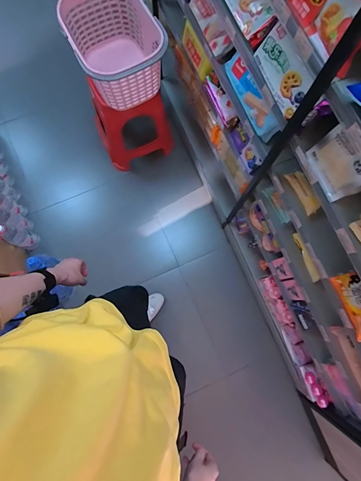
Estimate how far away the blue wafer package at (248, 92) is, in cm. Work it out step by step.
Edges: (229, 60), (272, 137)
Real size: about 26.2 cm
Apparent size = sqrt((272 - 229)^2 + (137 - 60)^2) = 88 px
Focal length: about 290 px
Depth = focal length * real size / apparent size = 290 * 26.2 / 88 = 86.3 cm
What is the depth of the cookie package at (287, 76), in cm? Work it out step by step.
Edges: (278, 21), (287, 119)
Real size: about 23.2 cm
Apparent size = sqrt((287 - 278)^2 + (119 - 21)^2) = 98 px
Depth = focal length * real size / apparent size = 290 * 23.2 / 98 = 68.7 cm
